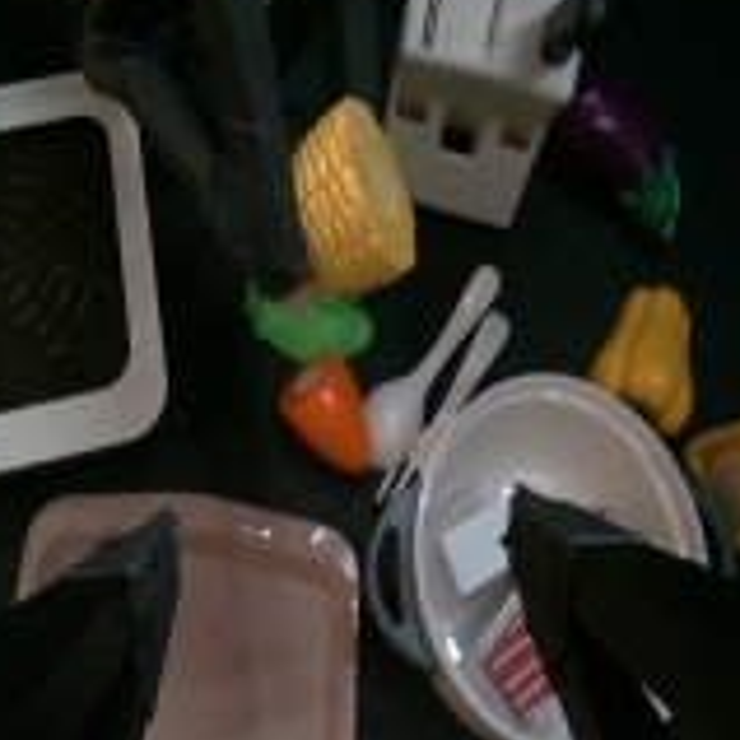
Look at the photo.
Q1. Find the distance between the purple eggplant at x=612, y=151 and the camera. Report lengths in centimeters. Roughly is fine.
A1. Approximately 39cm.

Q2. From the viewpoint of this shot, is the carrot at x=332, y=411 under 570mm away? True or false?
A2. True.

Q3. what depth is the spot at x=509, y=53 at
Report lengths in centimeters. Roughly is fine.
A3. Approximately 32cm.

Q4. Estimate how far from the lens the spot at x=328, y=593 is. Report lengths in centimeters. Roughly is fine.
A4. Approximately 32cm.

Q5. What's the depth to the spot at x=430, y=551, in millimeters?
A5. Approximately 301mm.

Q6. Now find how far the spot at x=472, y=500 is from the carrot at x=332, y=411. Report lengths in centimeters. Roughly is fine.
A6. Approximately 7cm.

